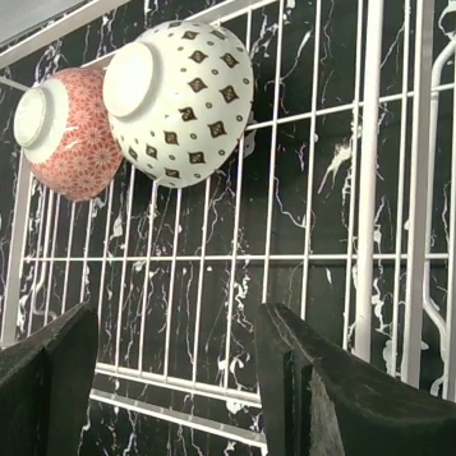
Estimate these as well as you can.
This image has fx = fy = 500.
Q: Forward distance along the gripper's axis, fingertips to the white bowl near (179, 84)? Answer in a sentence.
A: In the gripper's forward direction, the gap from the tips to the white bowl near (179, 84) measures 19.0 cm.
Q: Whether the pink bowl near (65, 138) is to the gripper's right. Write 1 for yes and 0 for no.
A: 0
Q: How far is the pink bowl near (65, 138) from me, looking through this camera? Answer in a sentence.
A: The distance from the camera to the pink bowl near (65, 138) comes out to 38.6 cm.
